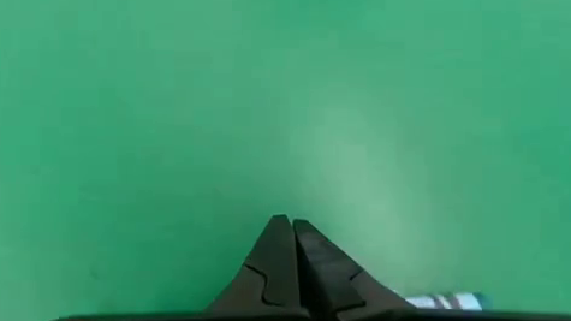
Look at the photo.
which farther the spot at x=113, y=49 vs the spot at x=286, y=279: The spot at x=113, y=49
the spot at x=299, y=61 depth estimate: 0.13 m
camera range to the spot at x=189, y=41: 0.13 m
